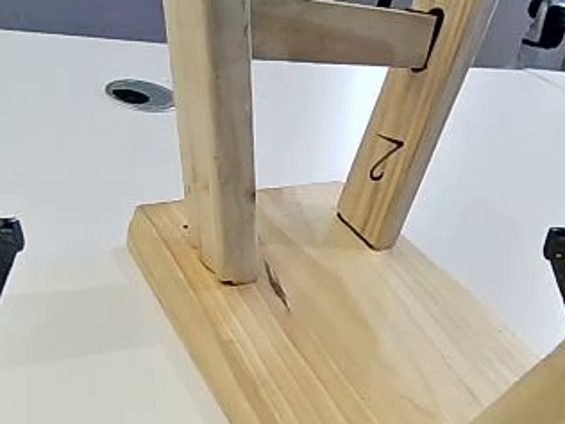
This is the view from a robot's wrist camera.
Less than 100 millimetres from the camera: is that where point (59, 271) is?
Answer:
No.
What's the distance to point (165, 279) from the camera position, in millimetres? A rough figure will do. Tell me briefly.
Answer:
242 millimetres, roughly.
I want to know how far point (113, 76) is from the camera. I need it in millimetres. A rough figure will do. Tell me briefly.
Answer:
Roughly 438 millimetres from the viewpoint.
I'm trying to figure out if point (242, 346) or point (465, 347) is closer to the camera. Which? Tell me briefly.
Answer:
point (242, 346)
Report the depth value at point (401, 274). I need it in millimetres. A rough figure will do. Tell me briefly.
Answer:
Roughly 282 millimetres.
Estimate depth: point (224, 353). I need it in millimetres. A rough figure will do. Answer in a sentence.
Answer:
That's 206 millimetres.
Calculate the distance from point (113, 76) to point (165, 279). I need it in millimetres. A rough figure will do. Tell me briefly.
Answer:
Estimated: 255 millimetres.
